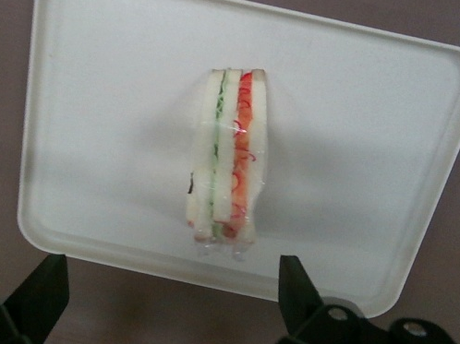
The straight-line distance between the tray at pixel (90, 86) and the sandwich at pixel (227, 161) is fourteen centimetres.
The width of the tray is twenty-seven centimetres.
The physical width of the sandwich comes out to six centimetres.
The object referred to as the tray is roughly thirty-eight centimetres long.
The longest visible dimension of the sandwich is fourteen centimetres.
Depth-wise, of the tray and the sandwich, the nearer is the sandwich.
